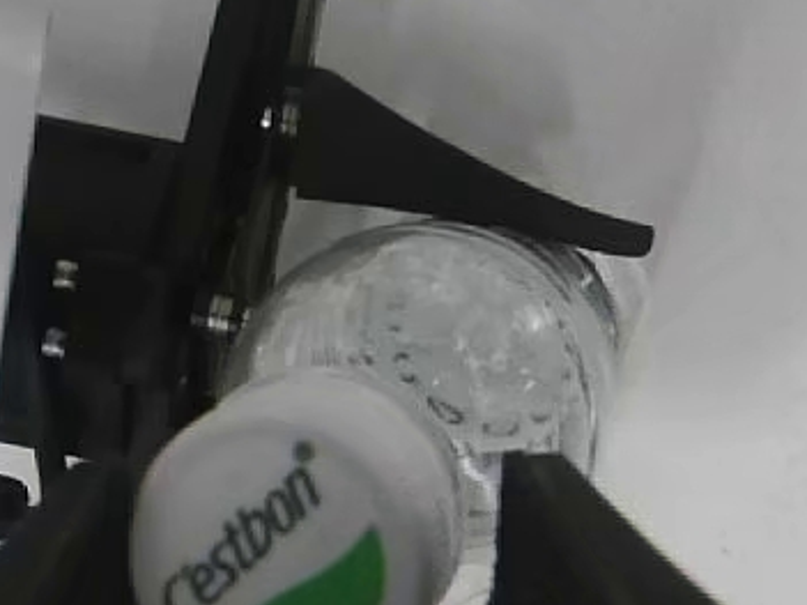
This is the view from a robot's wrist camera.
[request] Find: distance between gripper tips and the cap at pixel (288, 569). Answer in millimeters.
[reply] The distance from the fingertips to the cap at pixel (288, 569) is 16 millimeters.
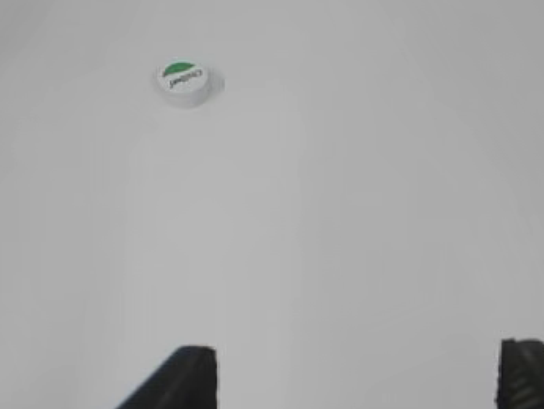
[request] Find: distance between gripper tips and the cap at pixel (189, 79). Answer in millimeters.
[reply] The distance from the fingertips to the cap at pixel (189, 79) is 385 millimeters.
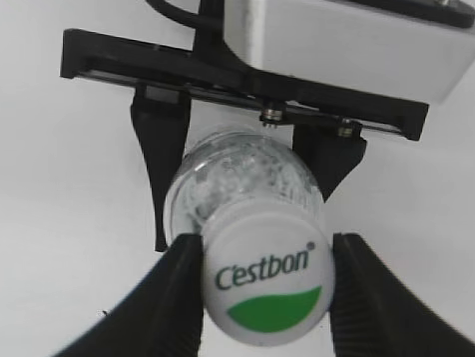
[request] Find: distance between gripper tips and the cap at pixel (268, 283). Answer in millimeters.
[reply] The distance from the fingertips to the cap at pixel (268, 283) is 14 millimeters.
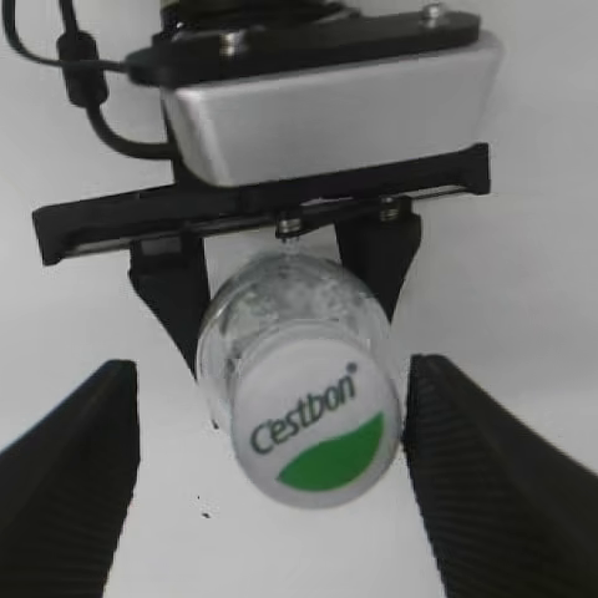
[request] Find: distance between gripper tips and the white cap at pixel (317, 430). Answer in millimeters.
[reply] The distance from the fingertips to the white cap at pixel (317, 430) is 15 millimeters.
